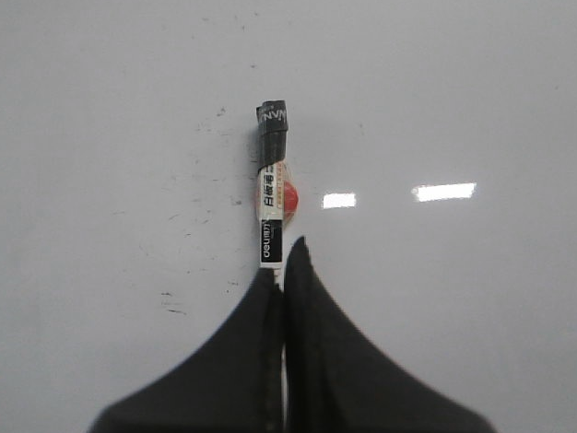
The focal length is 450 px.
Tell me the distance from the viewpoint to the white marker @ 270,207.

Roughly 30.3 cm from the viewpoint.

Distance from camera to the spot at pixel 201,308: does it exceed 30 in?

no

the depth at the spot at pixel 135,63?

About 33.5 cm.

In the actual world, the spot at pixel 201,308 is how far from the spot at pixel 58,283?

About 10.3 cm, straight-line.

